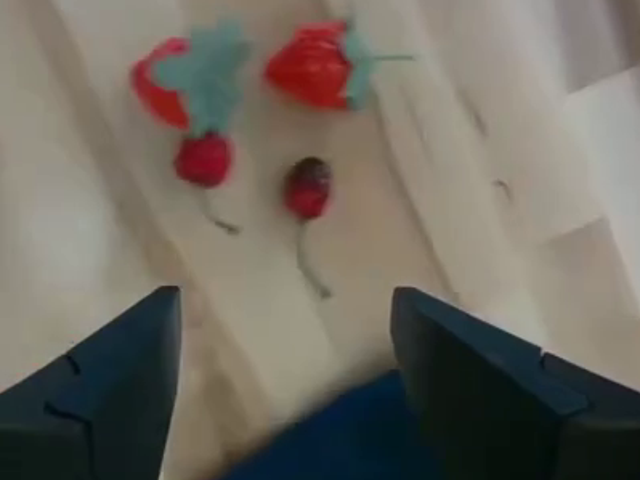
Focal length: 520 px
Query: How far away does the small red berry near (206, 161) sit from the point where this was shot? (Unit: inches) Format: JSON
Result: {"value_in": 7.5}
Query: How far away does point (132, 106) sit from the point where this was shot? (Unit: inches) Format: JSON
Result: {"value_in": 7.8}
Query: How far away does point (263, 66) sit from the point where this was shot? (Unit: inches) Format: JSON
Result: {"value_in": 8.1}
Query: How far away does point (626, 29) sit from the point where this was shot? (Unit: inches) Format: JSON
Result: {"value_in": 9.2}
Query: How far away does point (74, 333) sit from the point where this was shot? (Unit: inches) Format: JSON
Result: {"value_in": 8.0}
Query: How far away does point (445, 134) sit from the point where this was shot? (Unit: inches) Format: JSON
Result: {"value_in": 8.8}
